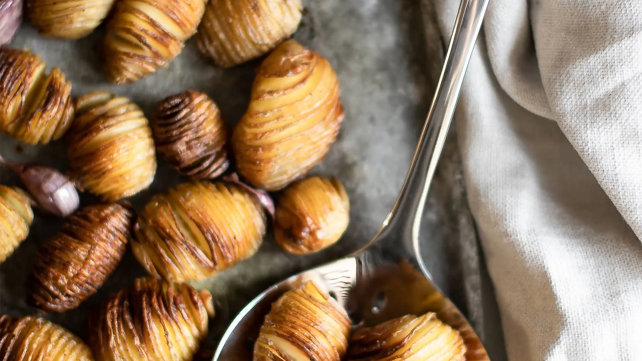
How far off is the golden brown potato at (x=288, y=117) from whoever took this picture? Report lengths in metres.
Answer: 0.41
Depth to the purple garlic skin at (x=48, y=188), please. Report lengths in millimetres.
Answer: 414
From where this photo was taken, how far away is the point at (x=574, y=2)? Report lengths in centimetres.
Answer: 41
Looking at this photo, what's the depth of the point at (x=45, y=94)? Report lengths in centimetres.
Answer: 41
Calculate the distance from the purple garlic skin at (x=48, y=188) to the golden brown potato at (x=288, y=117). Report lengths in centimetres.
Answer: 9
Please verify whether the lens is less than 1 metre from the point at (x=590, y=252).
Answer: Yes.
